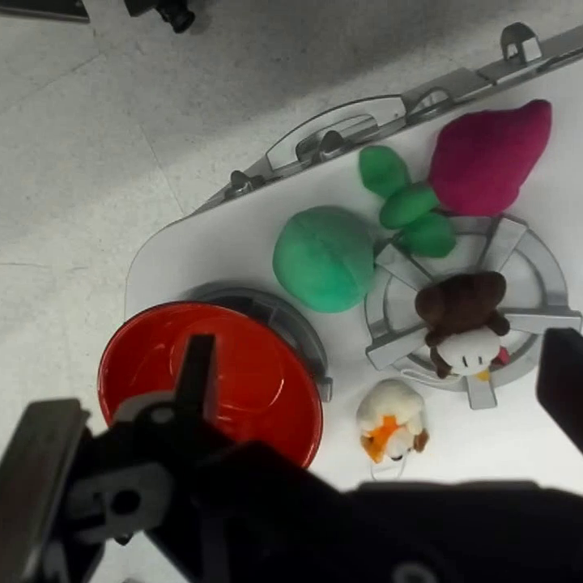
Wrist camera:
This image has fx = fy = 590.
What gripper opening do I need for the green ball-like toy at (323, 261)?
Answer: 65 mm
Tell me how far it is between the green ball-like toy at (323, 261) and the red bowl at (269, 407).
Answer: 141 mm
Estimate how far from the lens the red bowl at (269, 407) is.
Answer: 456 mm
